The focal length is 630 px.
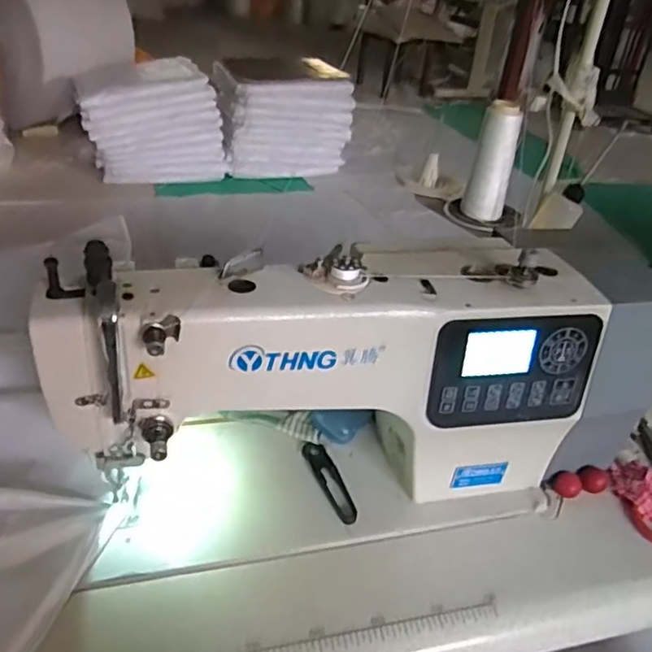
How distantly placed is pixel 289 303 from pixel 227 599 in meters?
0.252

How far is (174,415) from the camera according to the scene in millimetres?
494

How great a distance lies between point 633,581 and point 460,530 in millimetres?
160

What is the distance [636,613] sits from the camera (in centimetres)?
55.6

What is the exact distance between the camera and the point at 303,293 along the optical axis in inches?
19.51

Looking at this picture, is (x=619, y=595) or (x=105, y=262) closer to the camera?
(x=105, y=262)

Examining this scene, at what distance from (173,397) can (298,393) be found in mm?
98

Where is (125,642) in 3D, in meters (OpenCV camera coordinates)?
(-0.151, 0.238, 0.473)

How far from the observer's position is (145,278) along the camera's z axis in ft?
1.592

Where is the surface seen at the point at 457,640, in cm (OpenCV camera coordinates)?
(10.7, 25.7, 51.4)

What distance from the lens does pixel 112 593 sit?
507mm

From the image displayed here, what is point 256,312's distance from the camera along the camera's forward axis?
0.468m

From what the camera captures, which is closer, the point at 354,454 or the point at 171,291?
the point at 171,291

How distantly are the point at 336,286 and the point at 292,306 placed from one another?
4.4 cm

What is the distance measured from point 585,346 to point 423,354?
0.481 feet

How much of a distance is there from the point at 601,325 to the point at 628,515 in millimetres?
225

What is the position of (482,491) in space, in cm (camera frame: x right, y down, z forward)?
(15.9, 16.8, 63.6)

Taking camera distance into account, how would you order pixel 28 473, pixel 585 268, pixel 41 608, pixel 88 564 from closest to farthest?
pixel 41 608 → pixel 88 564 → pixel 28 473 → pixel 585 268

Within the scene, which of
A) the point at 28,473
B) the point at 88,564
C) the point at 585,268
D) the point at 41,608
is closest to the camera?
the point at 41,608

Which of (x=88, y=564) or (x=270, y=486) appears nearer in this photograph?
(x=88, y=564)

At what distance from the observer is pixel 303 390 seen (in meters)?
0.505

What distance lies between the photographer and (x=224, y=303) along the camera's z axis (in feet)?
1.535

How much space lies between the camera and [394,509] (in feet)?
1.986
